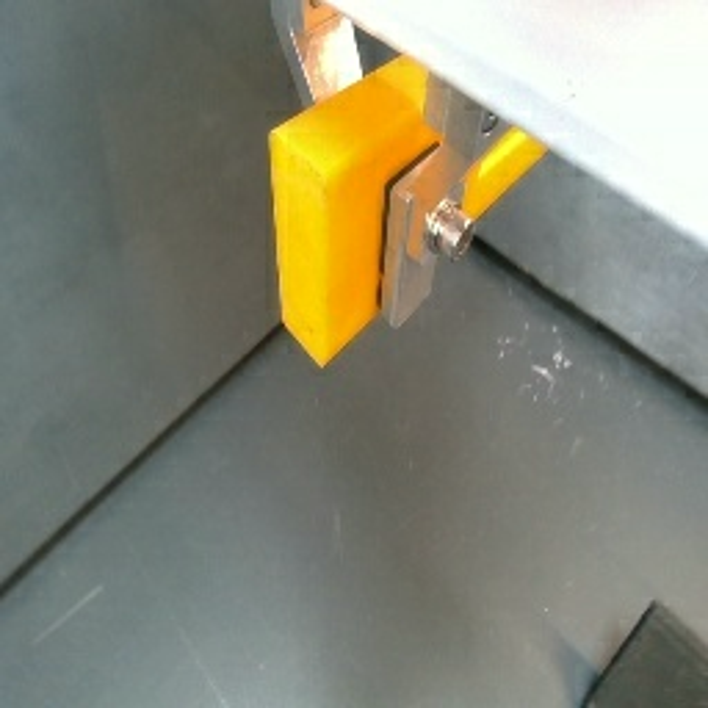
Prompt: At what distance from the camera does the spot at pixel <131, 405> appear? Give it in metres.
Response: 0.219

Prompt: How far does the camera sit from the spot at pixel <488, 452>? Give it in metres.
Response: 0.232

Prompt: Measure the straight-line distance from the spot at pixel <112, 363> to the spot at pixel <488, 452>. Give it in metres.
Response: 0.197

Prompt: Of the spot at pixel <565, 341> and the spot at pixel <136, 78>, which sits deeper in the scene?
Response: spot at pixel <565, 341>

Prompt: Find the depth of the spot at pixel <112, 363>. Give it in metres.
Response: 0.214

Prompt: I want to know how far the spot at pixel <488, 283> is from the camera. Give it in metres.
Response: 0.292

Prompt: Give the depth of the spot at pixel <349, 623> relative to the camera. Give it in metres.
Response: 0.192

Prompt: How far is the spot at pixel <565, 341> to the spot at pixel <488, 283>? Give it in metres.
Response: 0.056

